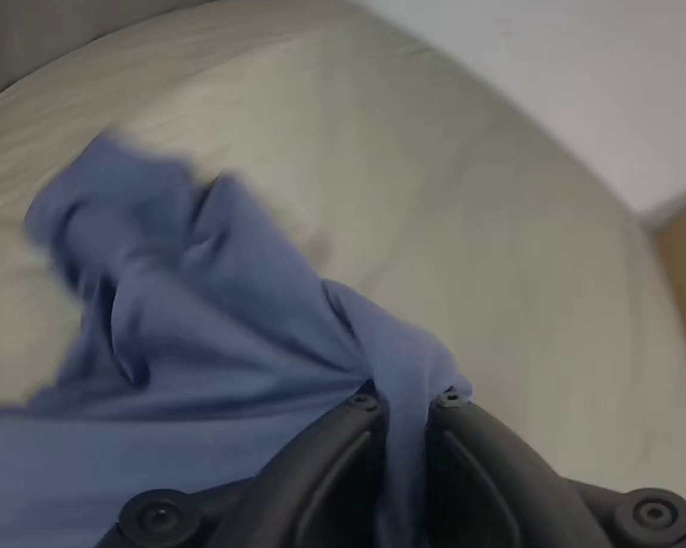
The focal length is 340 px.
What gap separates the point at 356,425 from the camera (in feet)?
0.28

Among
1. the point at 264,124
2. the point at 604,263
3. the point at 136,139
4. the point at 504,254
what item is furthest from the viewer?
the point at 604,263

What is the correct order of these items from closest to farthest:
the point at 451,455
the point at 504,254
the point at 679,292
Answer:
the point at 451,455
the point at 504,254
the point at 679,292

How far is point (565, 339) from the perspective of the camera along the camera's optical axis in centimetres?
40.4

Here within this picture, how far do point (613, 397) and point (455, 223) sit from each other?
373mm

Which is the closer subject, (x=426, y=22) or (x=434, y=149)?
(x=434, y=149)

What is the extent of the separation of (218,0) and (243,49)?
23.7 centimetres

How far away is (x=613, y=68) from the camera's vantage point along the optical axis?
596mm

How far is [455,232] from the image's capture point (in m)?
0.42

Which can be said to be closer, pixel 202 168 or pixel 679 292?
pixel 202 168

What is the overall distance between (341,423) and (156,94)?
0.42m

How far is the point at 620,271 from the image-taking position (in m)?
0.60

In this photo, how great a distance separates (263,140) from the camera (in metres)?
0.37

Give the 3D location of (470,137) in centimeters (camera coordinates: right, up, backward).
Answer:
(23.8, 26.2, -57.7)

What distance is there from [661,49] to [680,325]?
32.53 inches

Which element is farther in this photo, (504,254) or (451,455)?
(504,254)

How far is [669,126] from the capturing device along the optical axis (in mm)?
616

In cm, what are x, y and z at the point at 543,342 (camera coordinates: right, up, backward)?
(25.6, -9.6, -38.3)

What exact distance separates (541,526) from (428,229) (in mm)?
378

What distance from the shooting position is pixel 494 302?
385mm

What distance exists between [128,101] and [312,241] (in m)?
0.28

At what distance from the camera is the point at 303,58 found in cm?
49.2

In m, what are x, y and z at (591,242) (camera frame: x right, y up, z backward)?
(0.530, 0.060, -0.592)
